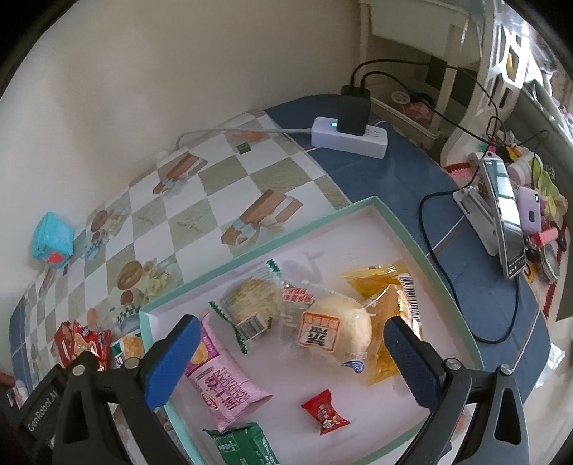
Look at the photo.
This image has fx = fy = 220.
Question: In terms of distance from the camera, by what margin does the point at (x=384, y=251) exceed the pink packet at (x=222, y=386) in inches?
Answer: approx. 3.1 in

Question: How far away from the viewer does the small red candy at (x=324, y=411) sit in inches?
Answer: approx. 6.1 in

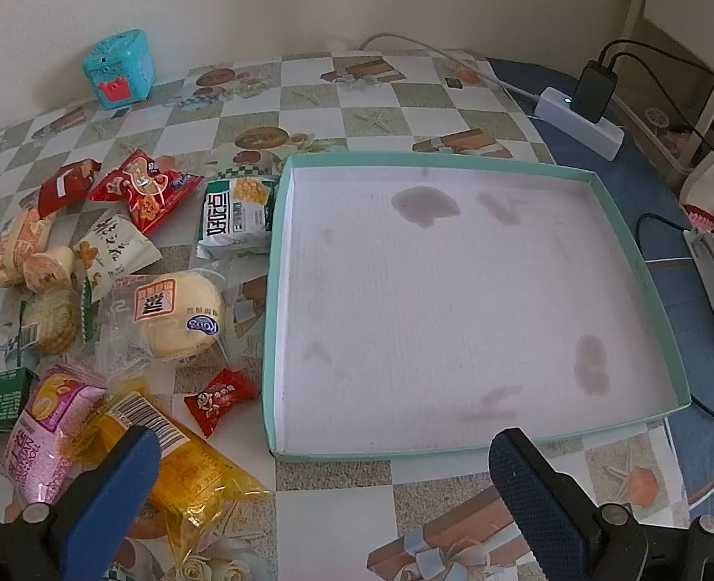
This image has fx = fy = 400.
Question: In terms of distance from the camera, by what margin does the power strip at (x=581, y=120) exceed the shallow teal box at (x=598, y=194) in inches?
Answer: approx. 2.7 in

Question: How far away from the viewer does the small red candy at (x=221, y=398) sit in inches?
Answer: approx. 8.5 in

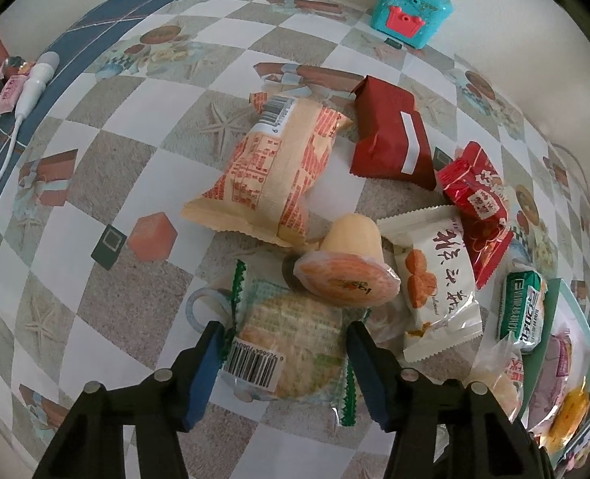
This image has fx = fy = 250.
Question: How far away from the viewer does the rice cracker pack at (x=288, y=357) sit in inches?
Answer: approx. 4.0 in

